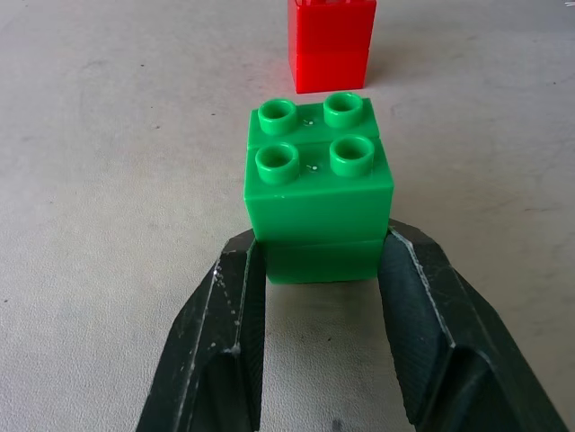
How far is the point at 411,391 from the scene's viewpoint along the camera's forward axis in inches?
2.99

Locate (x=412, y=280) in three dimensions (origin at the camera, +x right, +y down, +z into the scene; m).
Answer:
(0.027, 0.013, 0.075)

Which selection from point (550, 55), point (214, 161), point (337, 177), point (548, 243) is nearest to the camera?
point (337, 177)

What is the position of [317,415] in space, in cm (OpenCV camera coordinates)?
(0.7, 4.5, 8.1)

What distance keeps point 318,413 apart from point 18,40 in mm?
236

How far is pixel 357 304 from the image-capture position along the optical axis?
9.4 cm

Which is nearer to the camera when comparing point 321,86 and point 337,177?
point 337,177

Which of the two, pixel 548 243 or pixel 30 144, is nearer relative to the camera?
pixel 548 243

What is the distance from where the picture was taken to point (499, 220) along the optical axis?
11.0 cm

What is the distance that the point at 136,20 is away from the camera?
19.9 cm

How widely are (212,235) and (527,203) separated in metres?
0.10

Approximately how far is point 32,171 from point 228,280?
10.7cm

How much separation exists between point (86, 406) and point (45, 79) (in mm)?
155

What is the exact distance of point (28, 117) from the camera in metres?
0.15

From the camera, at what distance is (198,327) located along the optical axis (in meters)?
0.07

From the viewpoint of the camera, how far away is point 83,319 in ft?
0.32

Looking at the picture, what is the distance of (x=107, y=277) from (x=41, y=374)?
2.9 centimetres

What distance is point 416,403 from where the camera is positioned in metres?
0.07

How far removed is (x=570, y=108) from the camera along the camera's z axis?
14.3cm

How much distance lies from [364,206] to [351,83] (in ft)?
0.30

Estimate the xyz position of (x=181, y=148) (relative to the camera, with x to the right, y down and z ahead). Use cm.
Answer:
(-4.2, -2.7, 13.9)

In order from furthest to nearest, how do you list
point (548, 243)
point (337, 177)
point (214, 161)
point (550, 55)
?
1. point (550, 55)
2. point (214, 161)
3. point (548, 243)
4. point (337, 177)

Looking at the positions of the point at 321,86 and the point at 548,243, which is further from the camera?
the point at 321,86
